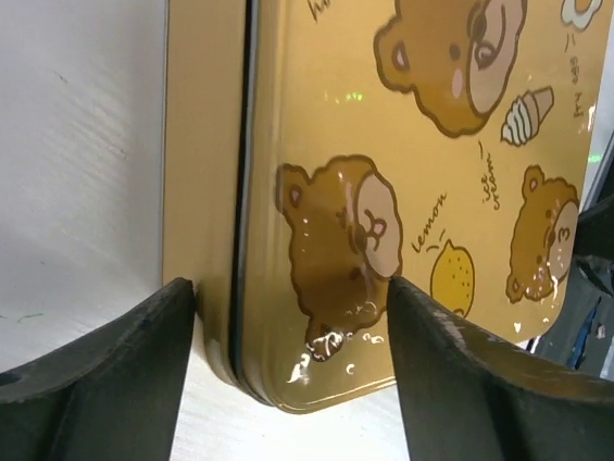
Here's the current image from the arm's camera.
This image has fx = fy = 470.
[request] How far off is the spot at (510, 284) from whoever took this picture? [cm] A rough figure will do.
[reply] 20 centimeters
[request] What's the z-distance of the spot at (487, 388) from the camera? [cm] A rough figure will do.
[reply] 7 centimeters
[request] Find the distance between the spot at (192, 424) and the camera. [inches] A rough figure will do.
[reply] 8 inches
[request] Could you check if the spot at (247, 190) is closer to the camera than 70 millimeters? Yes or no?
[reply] no
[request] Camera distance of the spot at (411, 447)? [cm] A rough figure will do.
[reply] 12 centimeters
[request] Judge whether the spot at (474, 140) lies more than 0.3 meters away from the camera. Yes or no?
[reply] no
